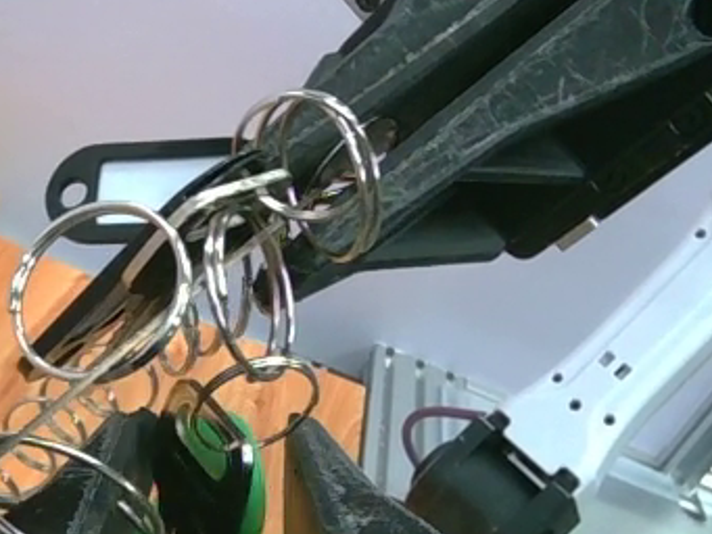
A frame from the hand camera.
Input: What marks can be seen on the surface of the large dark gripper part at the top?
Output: It is covered in fine, pale scratches and scuffs.
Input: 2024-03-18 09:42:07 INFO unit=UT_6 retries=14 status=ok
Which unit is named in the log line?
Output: The log line names the unit UT_6.
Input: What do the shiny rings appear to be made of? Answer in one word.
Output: Metal
Input: Which is closest to the camera between the spot at pixel <464, 482> and the spot seen at <211, 518>?
Output: spot seen at <211, 518>
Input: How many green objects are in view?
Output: Just one.
Input: How much deeper does the spot at pixel <182, 40> sit in the image than the spot at pixel <481, 505>? Report lengths in millimetres. Leave out the unit.
Output: 244
